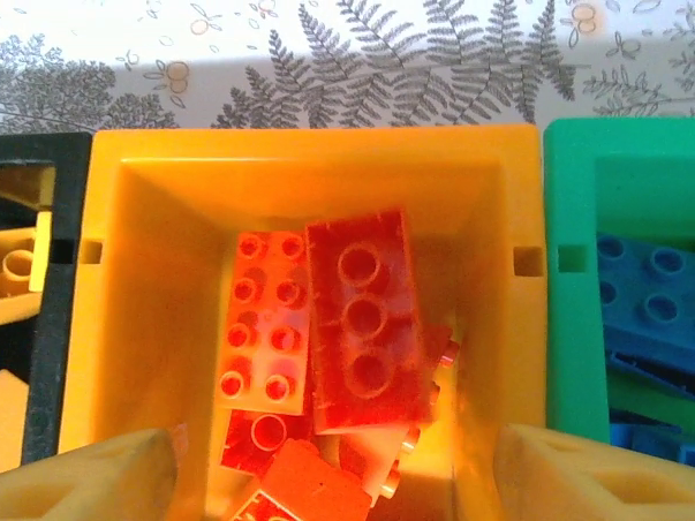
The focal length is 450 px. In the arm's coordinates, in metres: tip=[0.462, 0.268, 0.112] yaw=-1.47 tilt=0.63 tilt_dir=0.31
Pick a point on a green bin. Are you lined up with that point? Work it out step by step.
Green bin: at (567, 206)
Spot straight below the gripper: (351, 423)
Offset right in the image ~ 0.055 m
Offset up in the image ~ 0.053 m
Image right, in the arm's axes = (cos(yaw), sin(yaw)) = (cos(-1.47), sin(-1.47)) = (0.101, -0.995)
Image up, in the arm's axes = (-sin(yaw), cos(yaw)) = (0.995, 0.101)
Move = offset right * image right + offset up * image up = 0.055 * (0.101, -0.995) + 0.053 * (0.995, 0.101) = (0.058, -0.049) m
Target = tip + move = (0.462, 0.268) + (0.058, -0.049) = (0.520, 0.219) m
Length of the move = sqrt(0.058**2 + (-0.049)**2) = 0.076 m
Lined up (within 0.02 m)? 0.076 >= 0.02, so no
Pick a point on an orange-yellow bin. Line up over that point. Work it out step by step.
Orange-yellow bin: at (153, 300)
Spot straight below the gripper: (351, 423)
Offset right in the image ~ -0.063 m
Offset up in the image ~ 0.037 m
Image right, in the arm's axes = (cos(yaw), sin(yaw)) = (cos(-1.47), sin(-1.47)) = (0.101, -0.995)
Image up, in the arm's axes = (-sin(yaw), cos(yaw)) = (0.995, 0.101)
Move = offset right * image right + offset up * image up = -0.063 * (0.101, -0.995) + 0.037 * (0.995, 0.101) = (0.030, 0.066) m
Target = tip + move = (0.462, 0.268) + (0.030, 0.066) = (0.492, 0.334) m
Length of the move = sqrt(0.030**2 + 0.066**2) = 0.072 m
Already lined up (within 0.02 m)? 0.072 >= 0.02, so no
